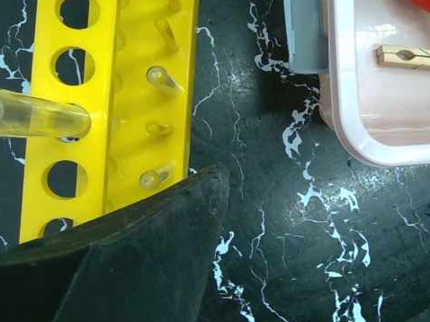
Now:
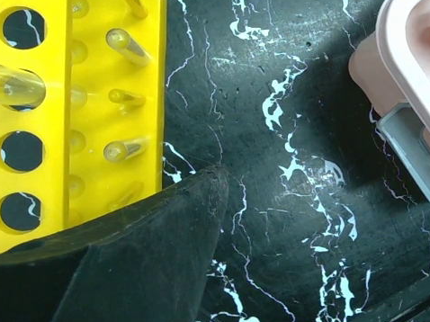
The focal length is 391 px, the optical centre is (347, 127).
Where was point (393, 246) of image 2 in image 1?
[405, 273]
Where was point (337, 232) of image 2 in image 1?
[351, 258]
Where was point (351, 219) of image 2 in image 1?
[364, 246]
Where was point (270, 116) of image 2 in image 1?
[289, 144]
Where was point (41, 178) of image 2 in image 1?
[83, 204]
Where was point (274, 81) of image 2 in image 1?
[294, 111]
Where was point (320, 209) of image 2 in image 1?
[335, 235]
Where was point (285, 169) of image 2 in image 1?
[303, 196]
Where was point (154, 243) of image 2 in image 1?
on the gripper
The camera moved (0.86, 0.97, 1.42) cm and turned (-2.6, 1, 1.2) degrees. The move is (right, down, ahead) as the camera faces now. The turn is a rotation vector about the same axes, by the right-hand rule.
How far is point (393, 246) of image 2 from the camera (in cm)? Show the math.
Same point in image 1: (405, 273)
Lens distortion: small
Corrected for the turn = (405, 273) rotated by (2.6, -1, -1.2) degrees = (400, 252)
Disparity in x = 400 - 393 = 7 px, too small to triangulate
Depth by eye ≈ 36.7 cm
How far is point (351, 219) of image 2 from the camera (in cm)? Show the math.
Same point in image 1: (364, 246)
Lens distortion: small
Corrected for the turn = (364, 246) rotated by (2.6, -1, -1.2) degrees = (359, 226)
Disparity in x = 359 - 351 = 8 px, too small to triangulate
Depth by eye ≈ 35.2 cm
